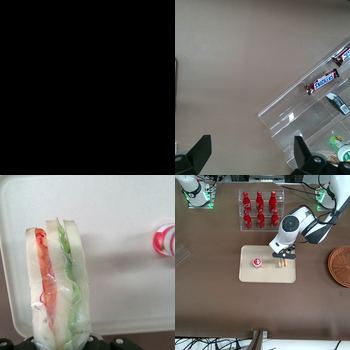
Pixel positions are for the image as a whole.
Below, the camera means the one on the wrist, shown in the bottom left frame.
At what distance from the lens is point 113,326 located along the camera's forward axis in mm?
291

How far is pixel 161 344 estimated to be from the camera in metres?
0.305

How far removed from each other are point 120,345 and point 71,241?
0.260ft

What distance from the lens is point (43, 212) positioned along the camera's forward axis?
251 millimetres

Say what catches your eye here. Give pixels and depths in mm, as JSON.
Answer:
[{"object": "tray", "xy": [120, 220], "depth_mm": 258}, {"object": "wrapped sandwich", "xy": [58, 295], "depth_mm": 118}]

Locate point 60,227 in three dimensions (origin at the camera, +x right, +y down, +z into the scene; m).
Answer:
(-0.022, -0.028, 0.139)

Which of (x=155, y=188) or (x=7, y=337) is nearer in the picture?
(x=155, y=188)

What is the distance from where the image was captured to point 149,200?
25.5cm

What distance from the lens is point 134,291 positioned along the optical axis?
282 mm

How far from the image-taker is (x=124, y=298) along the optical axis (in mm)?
284

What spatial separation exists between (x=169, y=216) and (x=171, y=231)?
0.056 metres

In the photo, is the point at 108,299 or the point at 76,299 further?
the point at 108,299

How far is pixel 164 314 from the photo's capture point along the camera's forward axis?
29.2 centimetres

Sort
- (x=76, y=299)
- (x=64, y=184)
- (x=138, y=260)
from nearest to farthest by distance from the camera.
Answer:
(x=76, y=299), (x=64, y=184), (x=138, y=260)

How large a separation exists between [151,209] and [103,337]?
0.218m

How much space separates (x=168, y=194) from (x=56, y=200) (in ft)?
0.533

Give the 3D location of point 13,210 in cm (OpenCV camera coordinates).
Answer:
(-10.9, -7.8, 24.8)

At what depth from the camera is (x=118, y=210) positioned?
25.5 cm
